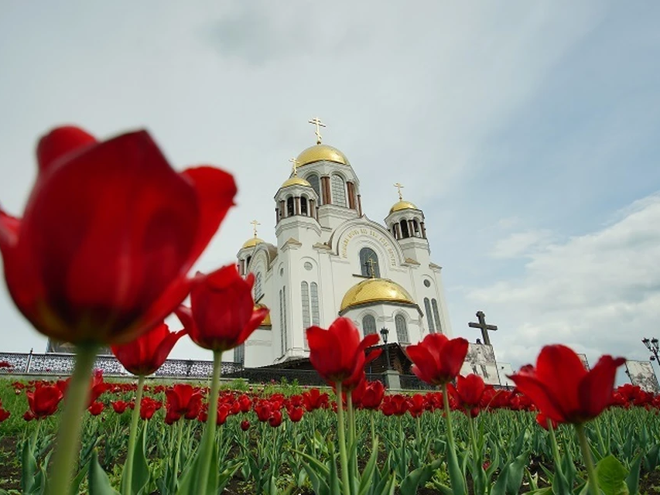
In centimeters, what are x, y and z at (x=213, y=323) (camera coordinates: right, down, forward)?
(-27, 18, 101)

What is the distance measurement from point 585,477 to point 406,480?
1237 mm

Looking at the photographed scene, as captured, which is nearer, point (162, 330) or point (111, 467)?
point (162, 330)

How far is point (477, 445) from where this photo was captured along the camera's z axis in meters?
2.10

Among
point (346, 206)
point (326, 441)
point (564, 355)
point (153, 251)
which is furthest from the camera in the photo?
point (346, 206)

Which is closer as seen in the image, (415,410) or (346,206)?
(415,410)

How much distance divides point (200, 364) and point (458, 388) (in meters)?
18.3

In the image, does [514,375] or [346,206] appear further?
[346,206]

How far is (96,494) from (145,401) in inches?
83.0

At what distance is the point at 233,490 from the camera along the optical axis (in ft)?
9.58

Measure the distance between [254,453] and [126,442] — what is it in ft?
4.23

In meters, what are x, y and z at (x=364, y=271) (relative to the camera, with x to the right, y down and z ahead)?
(2.33, 1.58, 28.72)

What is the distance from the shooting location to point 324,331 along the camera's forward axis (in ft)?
4.90

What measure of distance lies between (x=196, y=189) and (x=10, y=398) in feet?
24.4

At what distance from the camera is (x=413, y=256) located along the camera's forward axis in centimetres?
3091

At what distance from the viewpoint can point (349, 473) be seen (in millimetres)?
1435

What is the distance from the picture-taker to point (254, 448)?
4218 mm

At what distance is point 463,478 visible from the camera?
1.73 metres

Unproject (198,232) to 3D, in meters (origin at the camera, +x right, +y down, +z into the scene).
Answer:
(-0.16, -0.02, 0.53)

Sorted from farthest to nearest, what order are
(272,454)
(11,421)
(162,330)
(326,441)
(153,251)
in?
1. (11,421)
2. (326,441)
3. (272,454)
4. (162,330)
5. (153,251)

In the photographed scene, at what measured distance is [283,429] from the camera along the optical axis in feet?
14.2

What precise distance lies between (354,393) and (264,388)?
9022mm

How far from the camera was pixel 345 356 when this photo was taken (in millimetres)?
1513
